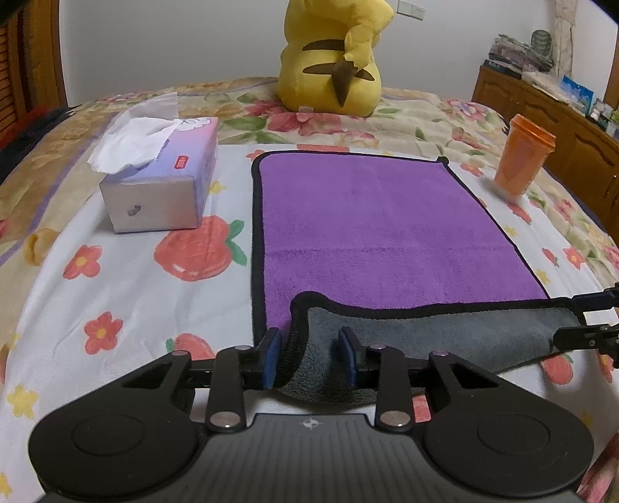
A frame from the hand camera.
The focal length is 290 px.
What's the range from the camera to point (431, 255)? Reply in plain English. The depth of point (431, 255) is 24.8 centimetres.
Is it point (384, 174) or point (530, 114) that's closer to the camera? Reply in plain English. Of point (384, 174) and point (530, 114), the camera is closer to point (384, 174).
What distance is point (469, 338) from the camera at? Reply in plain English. The camera sees point (469, 338) at a depth of 17.5 centimetres.
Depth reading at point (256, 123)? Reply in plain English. Relative to the camera, point (256, 123) sits at a depth of 47.5 centimetres.
